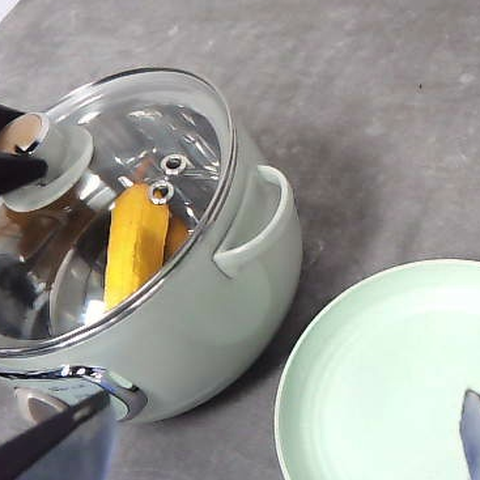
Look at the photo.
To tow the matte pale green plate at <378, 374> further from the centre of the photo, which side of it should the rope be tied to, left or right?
Right
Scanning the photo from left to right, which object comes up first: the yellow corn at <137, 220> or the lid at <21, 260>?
The lid
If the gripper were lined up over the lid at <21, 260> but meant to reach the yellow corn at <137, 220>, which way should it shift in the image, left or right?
Right
